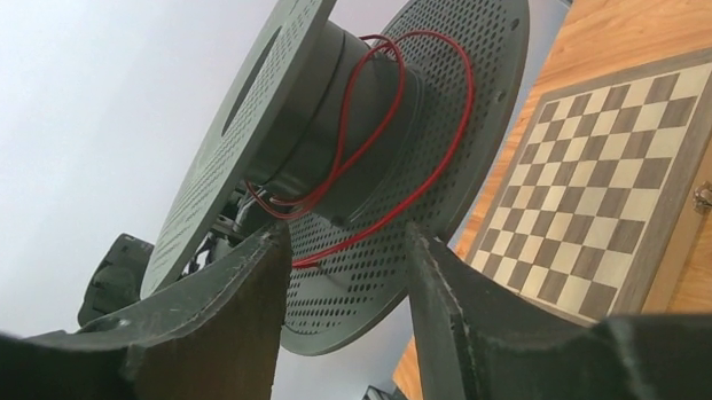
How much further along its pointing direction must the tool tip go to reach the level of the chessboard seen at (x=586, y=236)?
Looks like 17 cm.
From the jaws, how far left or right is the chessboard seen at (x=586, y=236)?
Best guess: 21 cm right.
